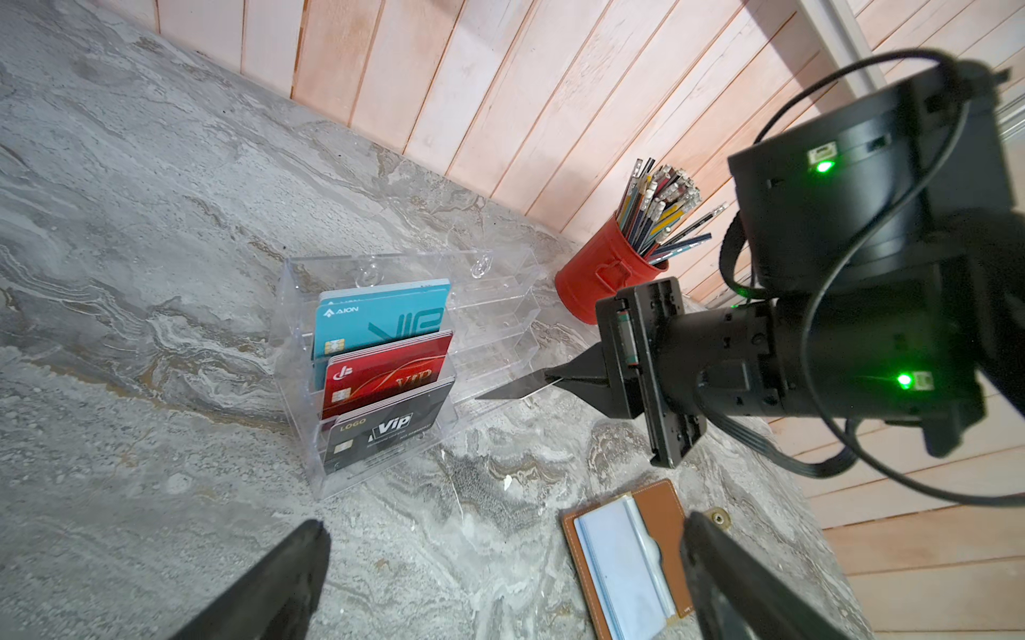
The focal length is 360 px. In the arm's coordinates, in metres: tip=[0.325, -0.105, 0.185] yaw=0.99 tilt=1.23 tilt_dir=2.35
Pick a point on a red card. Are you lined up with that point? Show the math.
Red card: at (388, 371)
Going straight down, the gripper lands at: (340, 605)
Error right in the image ≈ -0.015 m, after correcting for the viewing angle (in raw pixels, the point is right of the landing spot)
Error up in the image ≈ 0.109 m
Image right, in the arm's axes = (cos(yaw), sin(yaw)) = (cos(0.99), sin(0.99)) = (0.549, 0.836)
Image up, in the arm's axes = (-sin(yaw), cos(yaw)) = (-0.836, 0.549)
Move = error right × image right + error up × image up = -0.015 × (0.549, 0.836) + 0.109 × (-0.836, 0.549) = (-0.099, 0.047) m
Goal = tip + move = (0.325, -0.105) + (-0.099, 0.047) = (0.226, -0.058) m
Length of the move = √((-0.099)² + 0.047²) = 0.110 m
Lined up (within 0.02 m)? 0.110 ≥ 0.02, so no
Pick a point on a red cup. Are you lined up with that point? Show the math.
Red cup: at (605, 278)
Going straight down, the gripper lands at: (340, 605)
Error right in the image ≈ 0.216 m
Error up in the image ≈ 0.315 m
Image right, in the arm's axes = (cos(yaw), sin(yaw)) = (cos(0.99), sin(0.99)) = (0.549, 0.836)
Image up, in the arm's axes = (-sin(yaw), cos(yaw)) = (-0.836, 0.549)
Move = error right × image right + error up × image up = 0.216 × (0.549, 0.836) + 0.315 × (-0.836, 0.549) = (-0.145, 0.354) m
Goal = tip + move = (0.325, -0.105) + (-0.145, 0.354) = (0.180, 0.249) m
Length of the move = √((-0.145)² + 0.354²) = 0.383 m
Lined up (within 0.02 m)? 0.383 ≥ 0.02, so no
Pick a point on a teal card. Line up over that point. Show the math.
Teal card: at (382, 316)
Going straight down, the gripper lands at: (340, 605)
Error right in the image ≈ -0.031 m, after correcting for the viewing angle (in raw pixels, the point is right of the landing spot)
Error up in the image ≈ 0.124 m
Image right, in the arm's axes = (cos(yaw), sin(yaw)) = (cos(0.99), sin(0.99)) = (0.549, 0.836)
Image up, in the arm's axes = (-sin(yaw), cos(yaw)) = (-0.836, 0.549)
Move = error right × image right + error up × image up = -0.031 × (0.549, 0.836) + 0.124 × (-0.836, 0.549) = (-0.121, 0.042) m
Goal = tip + move = (0.325, -0.105) + (-0.121, 0.042) = (0.204, -0.063) m
Length of the move = √((-0.121)² + 0.042²) = 0.128 m
Lined up before the move (within 0.02 m)? 0.128 ≥ 0.02, so no
